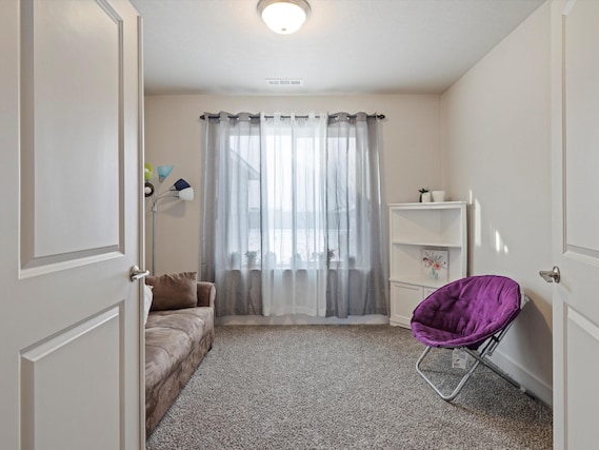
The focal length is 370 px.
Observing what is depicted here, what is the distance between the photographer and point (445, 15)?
7.90 ft

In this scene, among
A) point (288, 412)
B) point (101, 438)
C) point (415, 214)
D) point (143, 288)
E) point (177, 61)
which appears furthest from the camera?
point (415, 214)

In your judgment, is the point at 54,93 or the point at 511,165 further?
the point at 511,165

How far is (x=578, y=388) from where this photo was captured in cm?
118

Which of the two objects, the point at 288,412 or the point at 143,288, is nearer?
the point at 143,288

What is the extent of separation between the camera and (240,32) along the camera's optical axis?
8.72 feet

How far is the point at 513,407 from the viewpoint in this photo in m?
2.19

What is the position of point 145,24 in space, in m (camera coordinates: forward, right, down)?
(2.55, -1.05, -1.37)

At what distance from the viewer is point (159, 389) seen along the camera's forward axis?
204cm

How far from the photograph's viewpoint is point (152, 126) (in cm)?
407

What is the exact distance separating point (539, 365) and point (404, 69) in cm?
258

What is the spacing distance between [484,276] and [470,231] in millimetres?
671

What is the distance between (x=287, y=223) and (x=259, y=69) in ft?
5.07

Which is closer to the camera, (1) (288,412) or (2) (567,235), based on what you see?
(2) (567,235)

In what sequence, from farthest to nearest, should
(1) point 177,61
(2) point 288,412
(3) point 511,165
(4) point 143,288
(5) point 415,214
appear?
1. (5) point 415,214
2. (1) point 177,61
3. (3) point 511,165
4. (2) point 288,412
5. (4) point 143,288

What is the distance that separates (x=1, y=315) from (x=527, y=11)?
3051 mm

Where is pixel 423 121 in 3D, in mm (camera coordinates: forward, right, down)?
(4037, 1366, -1134)

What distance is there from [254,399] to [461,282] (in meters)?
1.80

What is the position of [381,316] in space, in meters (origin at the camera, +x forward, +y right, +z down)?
(4.00, 0.89, 0.99)

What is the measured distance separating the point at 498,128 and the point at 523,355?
1688mm

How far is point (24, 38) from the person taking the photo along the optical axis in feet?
2.69

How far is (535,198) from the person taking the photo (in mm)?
2387

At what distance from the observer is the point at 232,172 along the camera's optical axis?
3.95m
